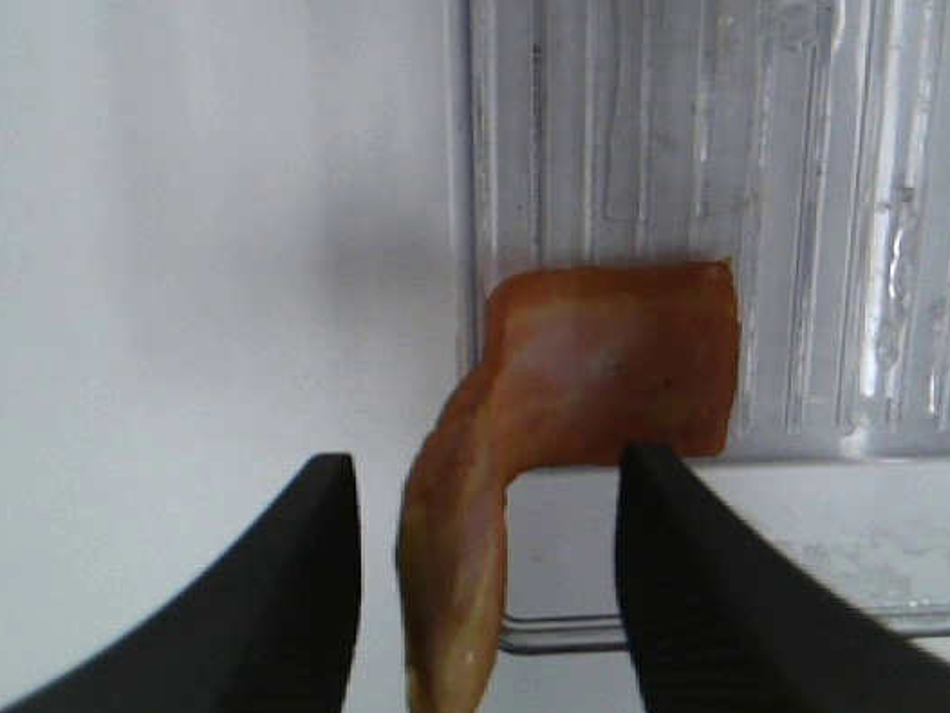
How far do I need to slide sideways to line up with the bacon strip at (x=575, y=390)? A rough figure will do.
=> 2 centimeters to the right
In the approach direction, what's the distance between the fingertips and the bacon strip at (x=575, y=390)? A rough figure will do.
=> ~6 centimeters
